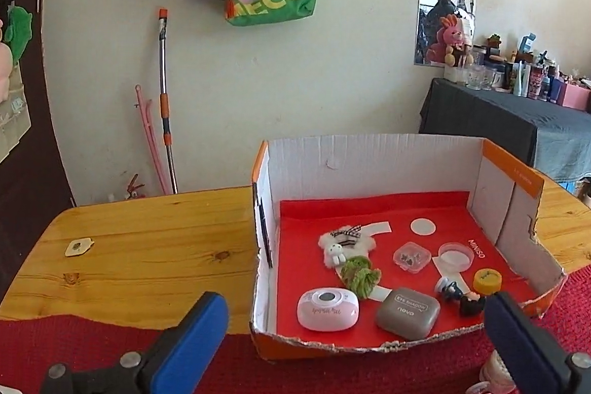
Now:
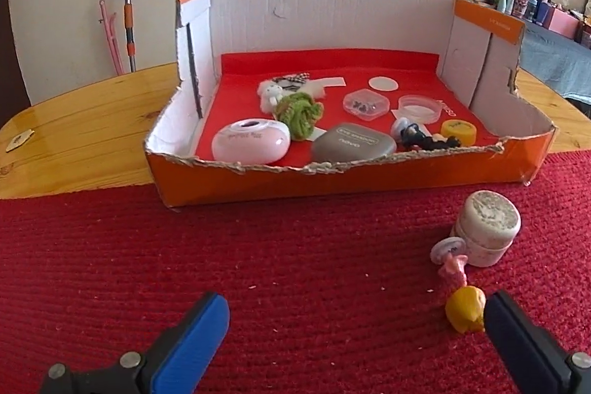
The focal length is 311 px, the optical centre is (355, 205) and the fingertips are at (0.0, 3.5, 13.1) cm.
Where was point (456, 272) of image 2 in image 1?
out of view
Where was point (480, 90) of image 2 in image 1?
[505, 231]
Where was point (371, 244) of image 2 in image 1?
[424, 387]
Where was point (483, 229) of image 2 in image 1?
[502, 375]
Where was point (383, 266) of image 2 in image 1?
out of view
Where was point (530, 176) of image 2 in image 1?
[544, 309]
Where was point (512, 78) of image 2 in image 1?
[532, 225]
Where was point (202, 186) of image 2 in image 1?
[299, 354]
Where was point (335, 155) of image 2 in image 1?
[396, 323]
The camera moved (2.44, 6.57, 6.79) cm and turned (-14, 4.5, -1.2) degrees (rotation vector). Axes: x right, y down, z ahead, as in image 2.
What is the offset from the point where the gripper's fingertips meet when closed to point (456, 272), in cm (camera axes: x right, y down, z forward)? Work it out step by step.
Same point in image 1: out of view, so can't triangulate
Depth ≈ 14.6 cm
Right of the camera ≈ 5.0 cm
Down from the camera ≈ 3.3 cm
From the fingertips = (right, down, depth) − fingertips = (5.0, 3.3, 14.6) − (0.0, 3.5, 13.1) = (5.0, -0.2, 1.5) cm
Between the fingers? no
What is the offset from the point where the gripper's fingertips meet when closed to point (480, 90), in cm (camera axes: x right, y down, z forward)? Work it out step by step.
Same point in image 1: (505, 231)
Lens distortion: too large to triangulate
Depth ≈ 28.5 cm
Right of the camera ≈ 12.8 cm
Down from the camera ≈ -11.8 cm
From the fingertips = (right, down, depth) − fingertips = (12.8, -11.8, 28.5) − (0.0, 3.5, 13.1) = (12.8, -15.3, 15.4) cm
Between the fingers? no
